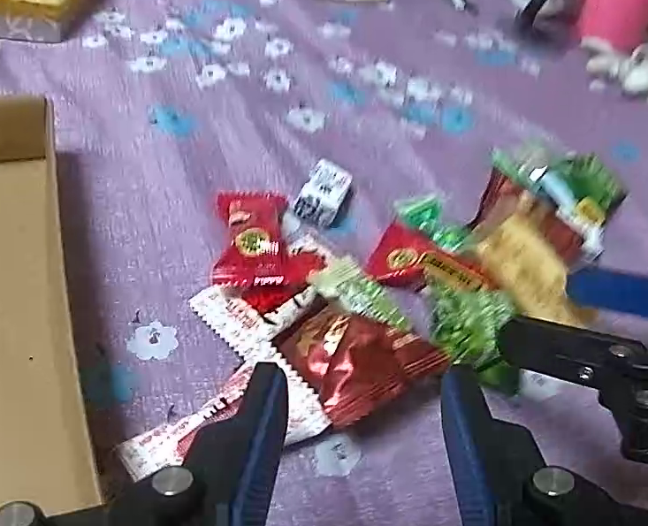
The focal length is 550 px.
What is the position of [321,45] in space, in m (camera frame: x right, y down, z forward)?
(-0.004, -0.163, 0.386)

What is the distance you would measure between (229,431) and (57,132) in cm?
26.7

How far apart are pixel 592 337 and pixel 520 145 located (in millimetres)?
206

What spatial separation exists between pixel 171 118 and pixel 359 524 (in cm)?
24.4

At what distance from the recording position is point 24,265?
0.226 metres

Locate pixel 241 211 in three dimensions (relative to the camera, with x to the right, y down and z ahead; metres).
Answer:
(-0.039, -0.024, 0.255)

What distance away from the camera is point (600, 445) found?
0.631 ft

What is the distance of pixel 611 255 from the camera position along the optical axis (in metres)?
0.269

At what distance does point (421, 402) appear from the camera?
8.01 inches

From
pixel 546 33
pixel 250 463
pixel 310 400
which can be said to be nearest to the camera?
pixel 250 463

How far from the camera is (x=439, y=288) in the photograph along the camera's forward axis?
0.232m

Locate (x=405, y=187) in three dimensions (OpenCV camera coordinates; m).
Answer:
(0.043, -0.040, 0.288)

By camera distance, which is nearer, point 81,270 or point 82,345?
point 82,345

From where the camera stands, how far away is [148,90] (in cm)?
32.8

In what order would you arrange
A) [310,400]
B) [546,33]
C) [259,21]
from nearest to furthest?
[310,400] → [259,21] → [546,33]

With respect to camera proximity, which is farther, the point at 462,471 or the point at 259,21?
the point at 259,21

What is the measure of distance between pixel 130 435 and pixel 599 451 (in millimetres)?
181

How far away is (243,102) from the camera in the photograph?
1.060 feet

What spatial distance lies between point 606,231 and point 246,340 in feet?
0.690

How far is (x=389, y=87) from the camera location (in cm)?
35.4

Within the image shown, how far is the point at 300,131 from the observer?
0.310 m

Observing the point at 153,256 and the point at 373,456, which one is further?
the point at 153,256

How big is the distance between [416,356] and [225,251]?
3.63 inches
